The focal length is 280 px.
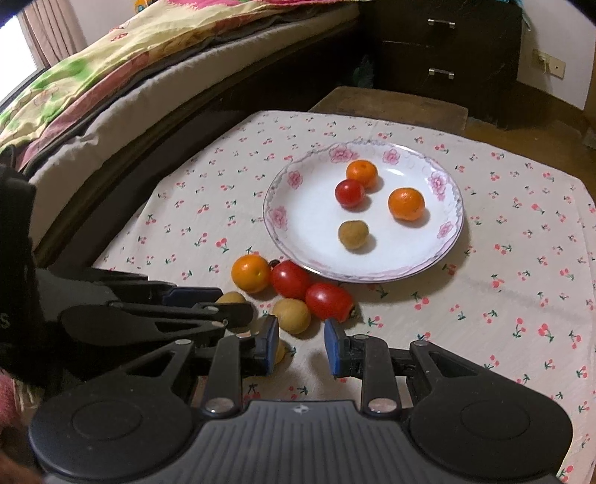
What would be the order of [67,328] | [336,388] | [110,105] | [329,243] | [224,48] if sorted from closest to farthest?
[67,328] < [336,388] < [329,243] < [110,105] < [224,48]

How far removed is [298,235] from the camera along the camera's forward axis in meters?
0.256

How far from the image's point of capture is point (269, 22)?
17.20 inches

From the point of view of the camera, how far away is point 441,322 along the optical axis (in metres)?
0.194

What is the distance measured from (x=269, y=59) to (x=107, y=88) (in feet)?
1.166

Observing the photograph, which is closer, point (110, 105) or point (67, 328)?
point (67, 328)

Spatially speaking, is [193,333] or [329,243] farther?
[329,243]

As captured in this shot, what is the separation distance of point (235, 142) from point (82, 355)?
1.289 feet

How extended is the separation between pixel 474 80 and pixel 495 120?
176 mm

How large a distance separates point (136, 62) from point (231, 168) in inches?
9.38

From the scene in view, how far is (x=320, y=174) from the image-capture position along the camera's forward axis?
11.70 inches

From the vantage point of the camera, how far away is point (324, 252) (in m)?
0.245

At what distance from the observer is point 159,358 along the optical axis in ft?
0.245

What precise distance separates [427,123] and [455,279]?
0.301 m

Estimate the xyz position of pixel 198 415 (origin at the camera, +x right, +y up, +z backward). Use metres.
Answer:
(-0.023, -0.036, -0.053)

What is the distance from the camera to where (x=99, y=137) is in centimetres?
26.1

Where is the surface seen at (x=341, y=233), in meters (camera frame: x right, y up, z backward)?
(0.035, 0.021, -0.236)

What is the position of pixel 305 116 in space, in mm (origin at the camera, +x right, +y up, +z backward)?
(7, 236, -419)

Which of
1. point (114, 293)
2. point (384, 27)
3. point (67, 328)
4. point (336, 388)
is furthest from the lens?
point (384, 27)

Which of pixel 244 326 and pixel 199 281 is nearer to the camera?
pixel 244 326

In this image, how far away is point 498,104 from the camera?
0.684 m

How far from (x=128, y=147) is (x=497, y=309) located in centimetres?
47.7

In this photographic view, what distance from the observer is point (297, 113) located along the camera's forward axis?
434 millimetres
